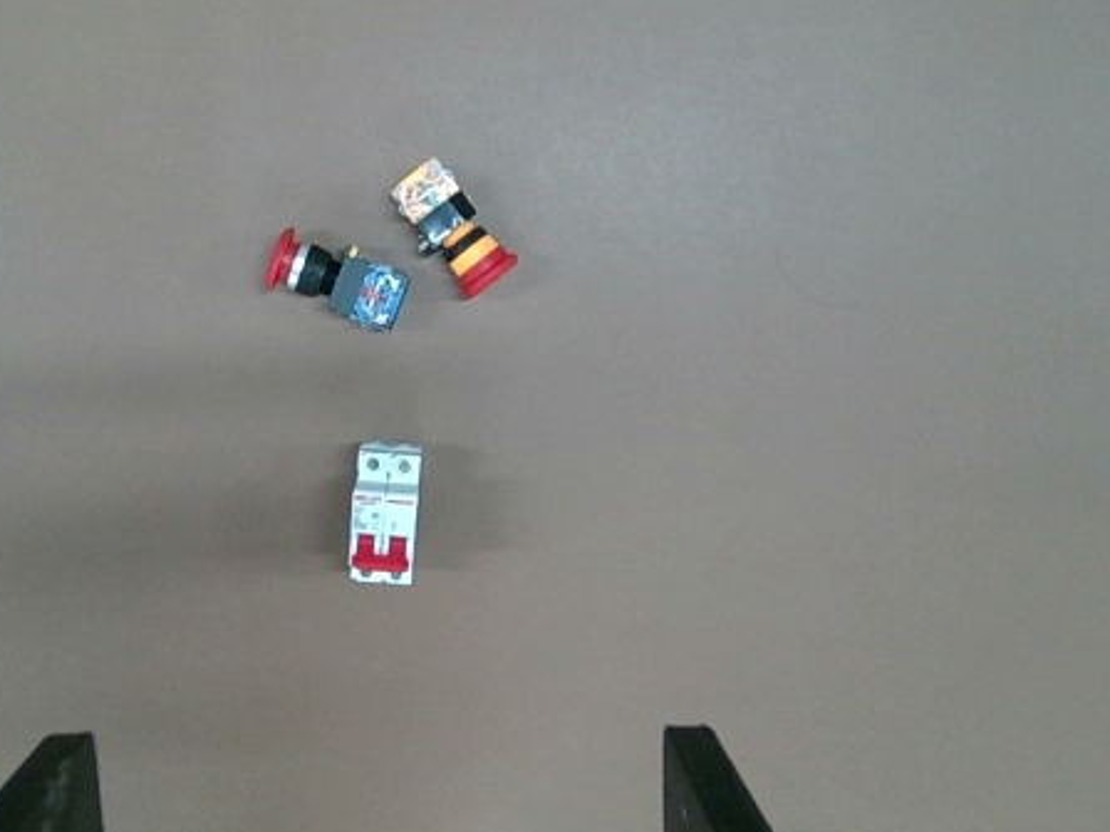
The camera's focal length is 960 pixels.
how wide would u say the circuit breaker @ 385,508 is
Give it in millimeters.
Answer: 37
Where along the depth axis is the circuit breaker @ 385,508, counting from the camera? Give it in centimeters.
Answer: 52.5
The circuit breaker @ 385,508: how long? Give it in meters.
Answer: 0.077
